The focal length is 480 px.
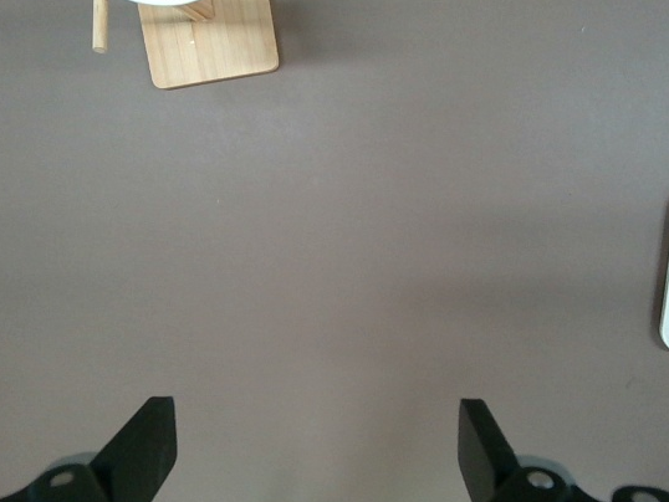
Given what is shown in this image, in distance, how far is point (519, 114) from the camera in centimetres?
58.1

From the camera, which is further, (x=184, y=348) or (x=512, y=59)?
(x=184, y=348)

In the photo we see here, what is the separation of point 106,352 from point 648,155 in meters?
0.76

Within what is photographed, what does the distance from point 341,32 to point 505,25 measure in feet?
0.65

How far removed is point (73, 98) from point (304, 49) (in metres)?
0.30

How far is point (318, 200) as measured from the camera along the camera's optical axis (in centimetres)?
62.0

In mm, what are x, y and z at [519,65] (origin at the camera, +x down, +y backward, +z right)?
(-225, -571, 224)

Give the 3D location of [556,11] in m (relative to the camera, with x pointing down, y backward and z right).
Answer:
(-0.285, -0.557, 0.264)

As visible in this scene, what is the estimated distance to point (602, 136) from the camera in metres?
0.58

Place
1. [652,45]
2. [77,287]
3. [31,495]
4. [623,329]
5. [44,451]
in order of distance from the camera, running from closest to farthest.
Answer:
[31,495], [652,45], [623,329], [77,287], [44,451]

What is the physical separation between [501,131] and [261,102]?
0.987ft

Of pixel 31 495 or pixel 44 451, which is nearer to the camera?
pixel 31 495

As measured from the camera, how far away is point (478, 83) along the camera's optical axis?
22.78 inches

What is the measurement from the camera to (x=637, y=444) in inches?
25.42

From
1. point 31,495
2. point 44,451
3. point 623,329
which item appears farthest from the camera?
point 44,451

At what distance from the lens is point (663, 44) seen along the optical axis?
0.55 meters

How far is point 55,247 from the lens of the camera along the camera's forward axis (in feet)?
2.16

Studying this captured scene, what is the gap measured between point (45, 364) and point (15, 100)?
36.3 cm

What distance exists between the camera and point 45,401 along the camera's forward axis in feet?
2.31

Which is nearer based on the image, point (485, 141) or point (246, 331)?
point (485, 141)

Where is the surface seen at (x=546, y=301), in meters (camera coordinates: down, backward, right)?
(0.066, -0.620, 0.276)

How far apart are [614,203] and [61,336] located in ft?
2.50

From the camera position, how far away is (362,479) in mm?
687
